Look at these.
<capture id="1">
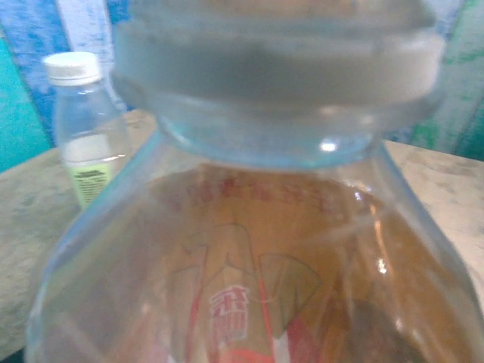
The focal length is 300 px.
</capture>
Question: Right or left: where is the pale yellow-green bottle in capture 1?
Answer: left

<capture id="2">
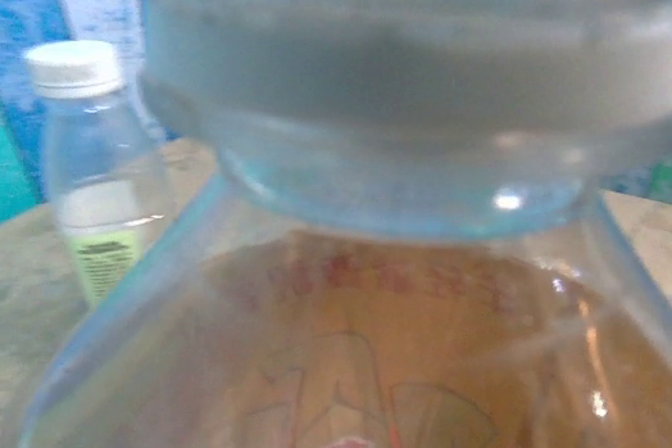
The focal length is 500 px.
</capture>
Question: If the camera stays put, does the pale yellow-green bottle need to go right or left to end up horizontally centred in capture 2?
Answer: right

